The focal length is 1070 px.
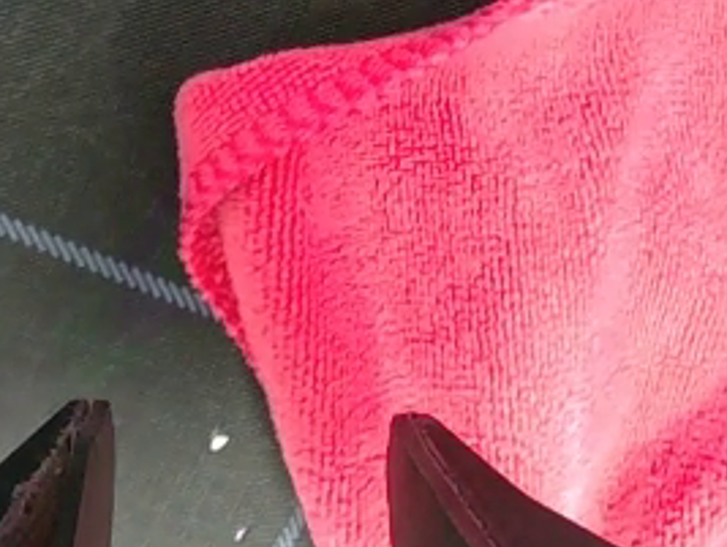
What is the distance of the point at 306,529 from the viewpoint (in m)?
0.180

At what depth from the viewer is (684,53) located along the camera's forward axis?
16.5cm

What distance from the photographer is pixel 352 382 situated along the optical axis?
0.153m

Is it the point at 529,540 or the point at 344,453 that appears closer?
the point at 529,540

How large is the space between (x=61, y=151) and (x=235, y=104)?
0.093ft

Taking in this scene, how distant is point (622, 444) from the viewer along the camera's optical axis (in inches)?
6.95

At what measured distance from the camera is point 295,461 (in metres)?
0.157

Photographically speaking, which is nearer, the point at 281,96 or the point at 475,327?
the point at 281,96

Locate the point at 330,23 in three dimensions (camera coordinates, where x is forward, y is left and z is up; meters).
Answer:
(0.155, 0.005, 0.036)

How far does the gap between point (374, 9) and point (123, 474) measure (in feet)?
0.265

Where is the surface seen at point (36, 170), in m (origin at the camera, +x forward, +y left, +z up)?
(0.147, 0.046, 0.015)

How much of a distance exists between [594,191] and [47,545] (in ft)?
0.317

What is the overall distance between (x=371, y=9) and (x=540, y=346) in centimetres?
5.5

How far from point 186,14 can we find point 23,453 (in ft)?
0.209

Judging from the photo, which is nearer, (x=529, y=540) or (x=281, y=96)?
(x=529, y=540)

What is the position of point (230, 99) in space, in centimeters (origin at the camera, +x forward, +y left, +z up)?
(13.8, 1.7, 2.2)

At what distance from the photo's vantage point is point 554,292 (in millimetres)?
161

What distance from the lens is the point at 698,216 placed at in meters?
0.172

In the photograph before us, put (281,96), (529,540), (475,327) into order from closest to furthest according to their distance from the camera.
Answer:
(529,540) < (281,96) < (475,327)

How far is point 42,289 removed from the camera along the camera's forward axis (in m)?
0.153

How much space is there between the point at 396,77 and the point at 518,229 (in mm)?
29

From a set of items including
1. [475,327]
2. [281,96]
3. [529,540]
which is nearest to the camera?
[529,540]

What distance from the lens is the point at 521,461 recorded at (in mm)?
164
